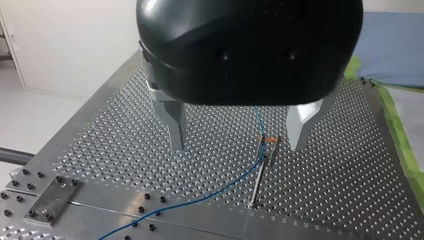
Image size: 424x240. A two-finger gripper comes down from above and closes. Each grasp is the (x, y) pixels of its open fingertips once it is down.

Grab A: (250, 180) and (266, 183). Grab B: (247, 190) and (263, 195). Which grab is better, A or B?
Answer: A

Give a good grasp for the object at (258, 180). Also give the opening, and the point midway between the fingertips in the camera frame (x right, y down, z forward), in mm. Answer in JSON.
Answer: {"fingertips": [[250, 179], [266, 184]], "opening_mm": 29, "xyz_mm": [78, 96, 554]}

